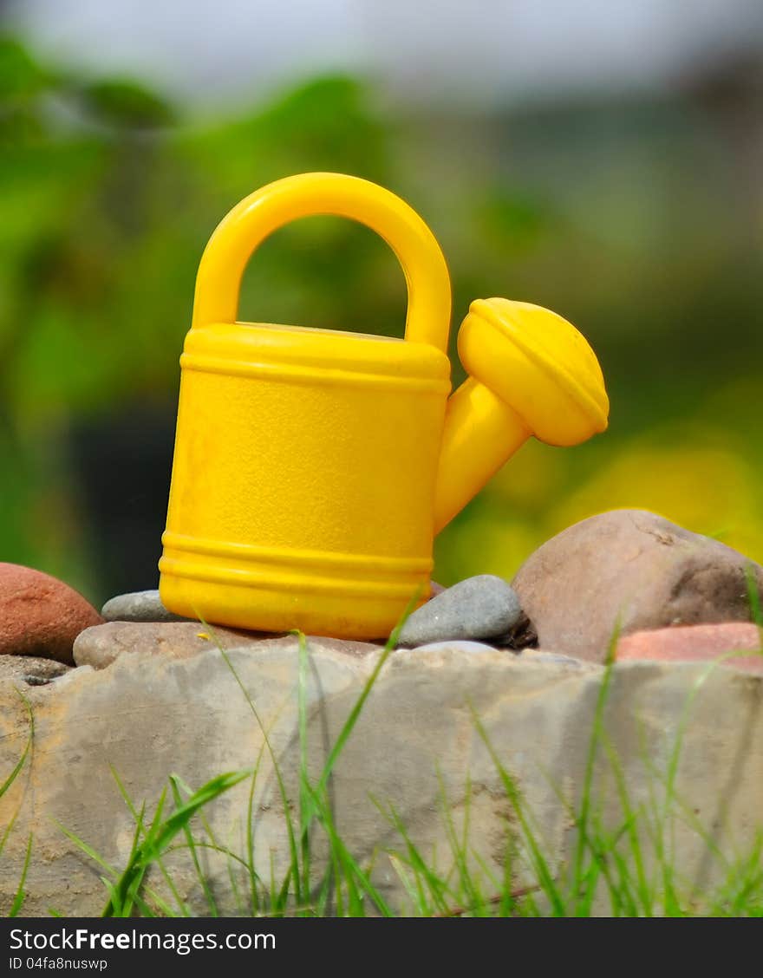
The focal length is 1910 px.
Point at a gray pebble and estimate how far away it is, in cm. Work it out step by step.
Pixel: (464, 613)
Endpoints: (401, 633), (517, 596)
Size in pixels = √((517 − 401)² + (633 − 596)²) = 122 px
True size ≈ 2.9 cm
Depth = focal length × true size ÷ size in pixels = 1910 × 2.9 ÷ 122 = 45.4 cm
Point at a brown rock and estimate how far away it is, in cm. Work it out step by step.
Pixel: (183, 642)
Endpoints: (74, 644), (376, 648)
Size in pixels = √((376 − 74)² + (648 − 644)²) = 302 px
True size ≈ 7.3 cm
Depth = focal length × true size ÷ size in pixels = 1910 × 7.3 ÷ 302 = 46.2 cm
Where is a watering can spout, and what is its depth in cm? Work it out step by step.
Pixel: (515, 396)
Endpoints: (434, 531), (564, 320)
Size in pixels = √((564 − 434)² + (531 − 320)²) = 248 px
True size ≈ 6.2 cm
Depth = focal length × true size ÷ size in pixels = 1910 × 6.2 ÷ 248 = 47.8 cm
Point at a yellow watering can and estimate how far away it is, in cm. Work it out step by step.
Pixel: (348, 427)
Endpoints: (179, 611), (492, 298)
Size in pixels = √((492 − 179)² + (611 − 298)²) = 443 px
True size ≈ 10.7 cm
Depth = focal length × true size ÷ size in pixels = 1910 × 10.7 ÷ 443 = 46.1 cm
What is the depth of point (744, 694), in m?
0.406
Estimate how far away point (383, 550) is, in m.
0.463
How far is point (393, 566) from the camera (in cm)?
46.3
